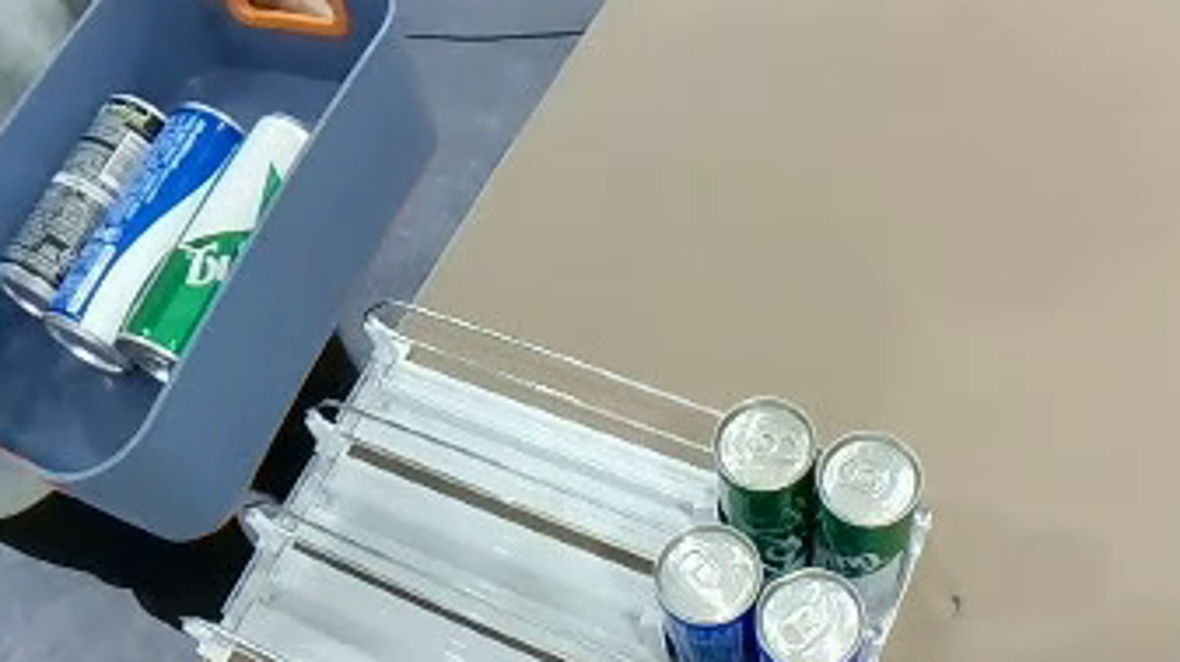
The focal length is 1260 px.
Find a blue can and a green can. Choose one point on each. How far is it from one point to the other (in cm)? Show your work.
Blue can: at (712, 569), depth: about 59.0 cm
Green can: at (768, 439), depth: about 62.0 cm
Difference across the image: about 6.8 cm
Depth difference = 62.0 - 59.0 = 3.0 cm
Total distance = sqrt(difference across the image^2 + depth difference^2) = sqrt(6.8^2 + 3.0^2) = 7.4 cm
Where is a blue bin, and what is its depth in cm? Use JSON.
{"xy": [50, 422], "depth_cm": 61.0}
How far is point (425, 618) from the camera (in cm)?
73.7
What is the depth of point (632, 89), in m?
0.918
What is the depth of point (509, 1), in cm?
226.3
